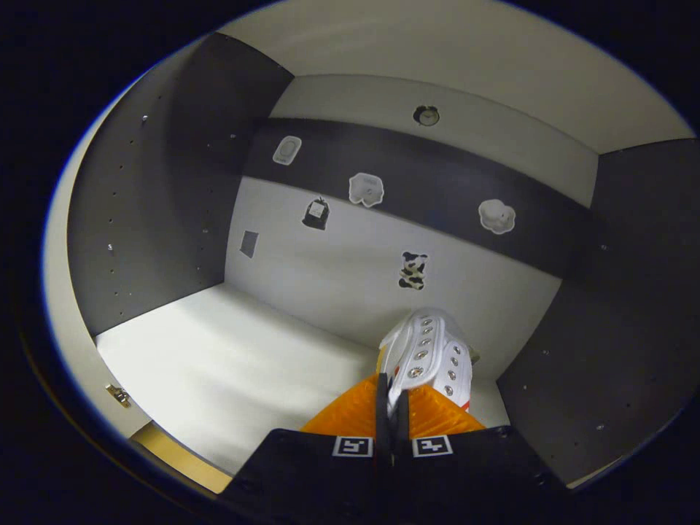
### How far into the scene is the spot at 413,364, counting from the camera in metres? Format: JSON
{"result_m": 0.132}

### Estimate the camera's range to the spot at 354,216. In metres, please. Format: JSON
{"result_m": 0.270}

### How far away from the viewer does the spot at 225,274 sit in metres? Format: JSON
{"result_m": 0.360}

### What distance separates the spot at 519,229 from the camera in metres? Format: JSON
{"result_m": 0.212}

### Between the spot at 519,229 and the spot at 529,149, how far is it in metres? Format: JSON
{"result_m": 0.120}

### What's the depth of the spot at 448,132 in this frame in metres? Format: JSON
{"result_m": 0.217}

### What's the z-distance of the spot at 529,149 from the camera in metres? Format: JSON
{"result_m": 0.186}

